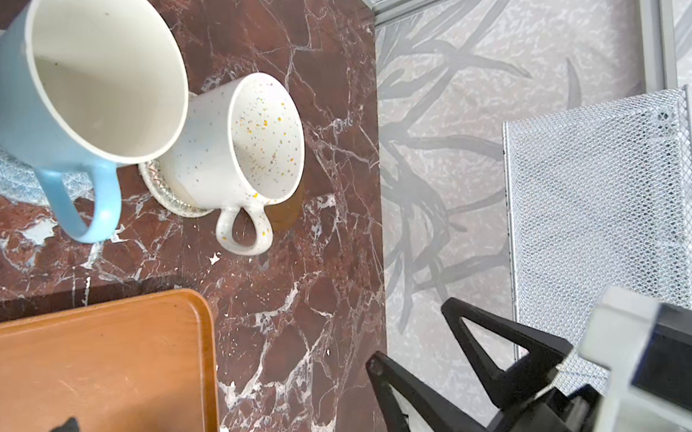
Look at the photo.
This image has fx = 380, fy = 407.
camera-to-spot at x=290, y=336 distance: 456 millimetres
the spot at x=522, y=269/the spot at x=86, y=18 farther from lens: the spot at x=522, y=269
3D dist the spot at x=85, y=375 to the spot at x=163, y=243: 111 millimetres
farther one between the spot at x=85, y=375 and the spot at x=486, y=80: the spot at x=486, y=80
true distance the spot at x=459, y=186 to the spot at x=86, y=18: 646 millimetres
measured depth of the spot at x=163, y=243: 303 millimetres
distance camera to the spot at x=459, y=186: 738 millimetres
